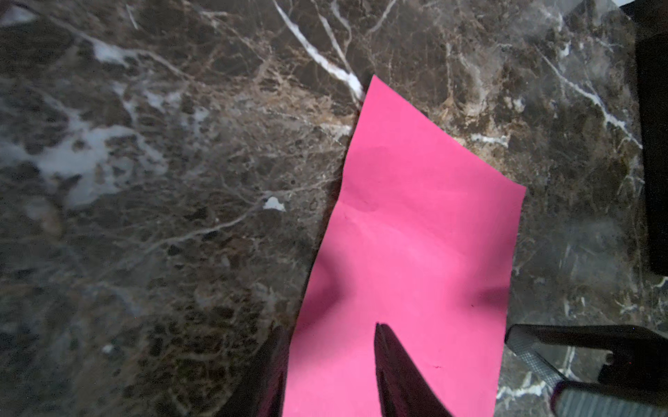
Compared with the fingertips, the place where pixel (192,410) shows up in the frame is lower.
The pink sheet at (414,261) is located 64 millimetres from the end effector's fingertips.
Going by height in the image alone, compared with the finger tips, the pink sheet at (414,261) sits higher.
